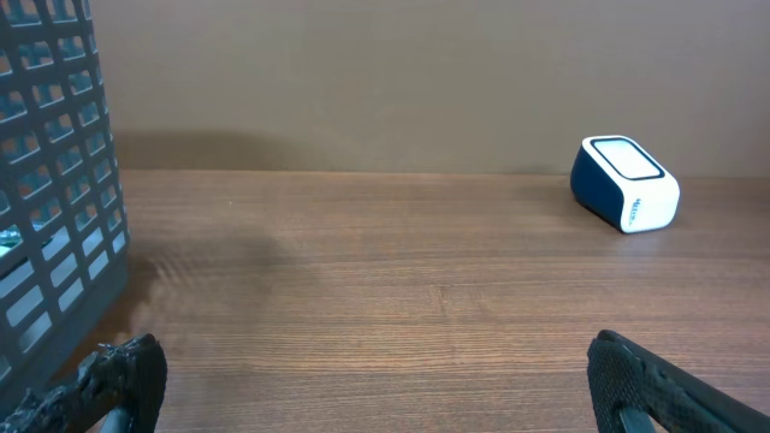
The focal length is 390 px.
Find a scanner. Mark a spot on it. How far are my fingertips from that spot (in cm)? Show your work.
Where the fingertips would meet: at (381, 355), depth ≈ 9.5 cm
Scanner: at (623, 184), depth ≈ 47.1 cm
Ahead = object depth - fingertip depth = 47.1 - 9.5 = 37.6 cm
Right of the fingertips ≈ 29.0 cm
Down from the fingertips ≈ -7.4 cm
Total distance = √(ahead² + right² + down²) = √(37.6² + 29.0² + (-7.4)²) = 48.1 cm
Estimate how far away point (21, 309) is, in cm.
23.2
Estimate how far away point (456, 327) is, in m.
0.338
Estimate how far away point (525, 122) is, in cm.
59.3
